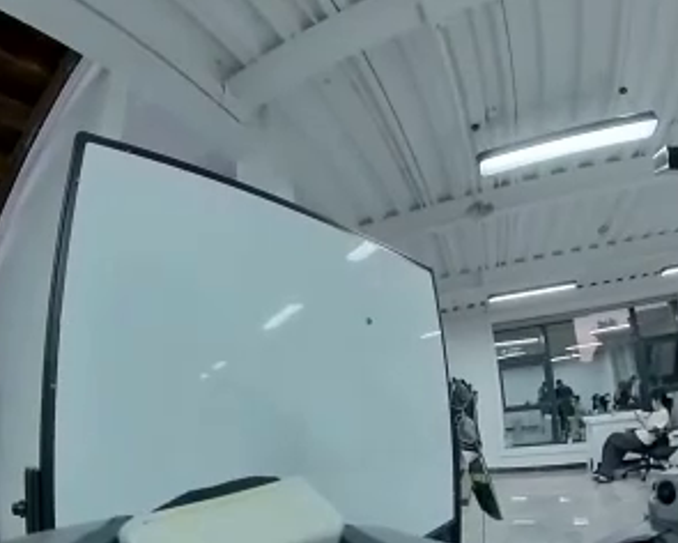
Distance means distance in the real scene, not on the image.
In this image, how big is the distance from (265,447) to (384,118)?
2.167 metres

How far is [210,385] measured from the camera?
53.6 cm

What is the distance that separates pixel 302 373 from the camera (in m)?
0.703

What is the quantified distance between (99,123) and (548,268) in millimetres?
4736

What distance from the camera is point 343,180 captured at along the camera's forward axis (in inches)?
110.59

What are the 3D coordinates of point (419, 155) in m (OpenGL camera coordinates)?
(0.591, 0.838, -2.624)

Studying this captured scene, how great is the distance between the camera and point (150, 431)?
1.405 feet

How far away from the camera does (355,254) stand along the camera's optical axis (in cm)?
99.8

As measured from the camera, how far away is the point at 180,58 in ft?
4.475

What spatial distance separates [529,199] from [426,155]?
39.22 inches

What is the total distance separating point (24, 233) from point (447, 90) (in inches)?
96.21

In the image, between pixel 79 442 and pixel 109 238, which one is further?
pixel 109 238

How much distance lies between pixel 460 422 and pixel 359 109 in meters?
1.918

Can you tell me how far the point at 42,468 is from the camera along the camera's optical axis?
0.291 metres

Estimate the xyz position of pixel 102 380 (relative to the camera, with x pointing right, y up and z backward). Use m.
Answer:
(-0.337, -0.148, -0.402)

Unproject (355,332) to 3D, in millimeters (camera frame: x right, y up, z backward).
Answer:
(43, -150, -881)

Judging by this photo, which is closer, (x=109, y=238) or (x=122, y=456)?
(x=122, y=456)

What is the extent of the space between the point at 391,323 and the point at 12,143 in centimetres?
192.2

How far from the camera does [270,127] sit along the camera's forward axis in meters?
2.050

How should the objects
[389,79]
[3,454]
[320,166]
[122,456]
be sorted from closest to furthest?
[122,456], [3,454], [389,79], [320,166]

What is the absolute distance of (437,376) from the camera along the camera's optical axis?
1.153 meters

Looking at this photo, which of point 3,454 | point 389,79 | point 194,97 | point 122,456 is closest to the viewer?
point 122,456

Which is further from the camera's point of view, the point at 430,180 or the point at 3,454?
the point at 430,180
